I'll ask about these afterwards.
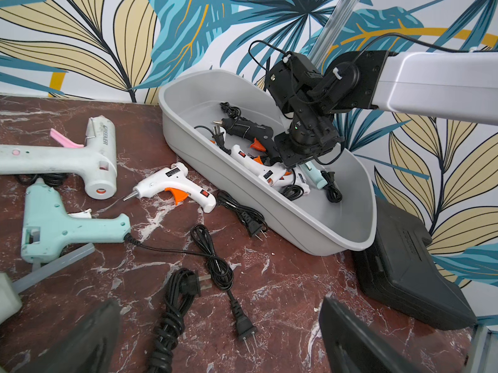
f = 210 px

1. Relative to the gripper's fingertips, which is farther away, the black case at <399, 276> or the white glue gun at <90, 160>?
the black case
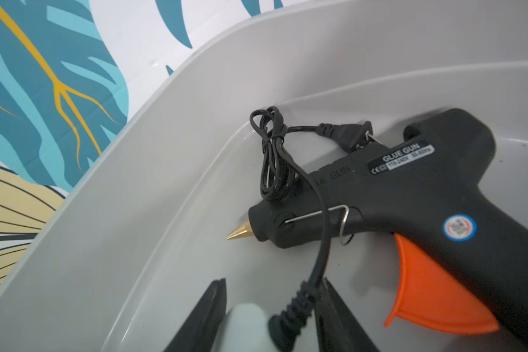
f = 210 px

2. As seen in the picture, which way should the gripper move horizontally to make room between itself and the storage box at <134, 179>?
right
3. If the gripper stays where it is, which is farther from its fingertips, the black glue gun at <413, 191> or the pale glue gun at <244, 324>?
the black glue gun
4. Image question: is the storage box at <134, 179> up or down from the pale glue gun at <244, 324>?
up
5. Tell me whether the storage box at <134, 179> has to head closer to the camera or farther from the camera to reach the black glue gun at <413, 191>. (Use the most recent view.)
closer
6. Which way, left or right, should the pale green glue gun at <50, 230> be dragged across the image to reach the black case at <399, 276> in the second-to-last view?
right
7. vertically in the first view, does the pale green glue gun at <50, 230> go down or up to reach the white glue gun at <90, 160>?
up
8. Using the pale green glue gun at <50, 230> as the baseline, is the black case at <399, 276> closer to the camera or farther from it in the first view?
farther
